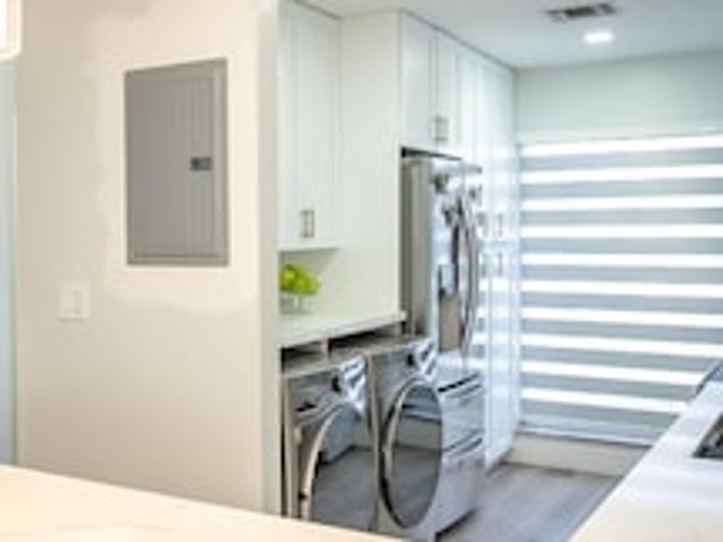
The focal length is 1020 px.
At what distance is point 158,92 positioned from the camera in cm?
308

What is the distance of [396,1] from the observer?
4333 millimetres

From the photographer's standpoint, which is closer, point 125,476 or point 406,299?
point 125,476

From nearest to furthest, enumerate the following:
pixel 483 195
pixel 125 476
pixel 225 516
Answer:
pixel 225 516
pixel 125 476
pixel 483 195

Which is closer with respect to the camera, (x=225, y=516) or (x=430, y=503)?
(x=225, y=516)

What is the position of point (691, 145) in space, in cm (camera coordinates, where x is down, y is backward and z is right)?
(-66, -601, 169)

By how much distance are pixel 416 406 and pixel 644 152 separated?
2672mm

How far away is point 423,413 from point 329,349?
0.55 meters

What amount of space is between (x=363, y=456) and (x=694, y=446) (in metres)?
1.42

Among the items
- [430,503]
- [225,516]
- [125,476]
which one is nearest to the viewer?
[225,516]

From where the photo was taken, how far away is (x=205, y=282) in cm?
304

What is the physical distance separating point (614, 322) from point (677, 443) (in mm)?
3769

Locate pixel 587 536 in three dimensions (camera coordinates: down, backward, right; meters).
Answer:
(0.40, -1.63, 0.32)

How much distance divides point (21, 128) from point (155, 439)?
3.83 feet

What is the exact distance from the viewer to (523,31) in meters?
5.12

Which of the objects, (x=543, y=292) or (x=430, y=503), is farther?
(x=543, y=292)

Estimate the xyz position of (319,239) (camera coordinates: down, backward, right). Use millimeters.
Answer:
(-130, -4317, -195)

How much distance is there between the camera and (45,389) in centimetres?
329

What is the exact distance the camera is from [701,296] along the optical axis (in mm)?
6023

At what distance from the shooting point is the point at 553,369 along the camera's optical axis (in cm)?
626

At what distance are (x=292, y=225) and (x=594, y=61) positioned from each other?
8.61 feet

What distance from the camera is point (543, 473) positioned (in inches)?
235

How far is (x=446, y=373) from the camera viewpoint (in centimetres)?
456
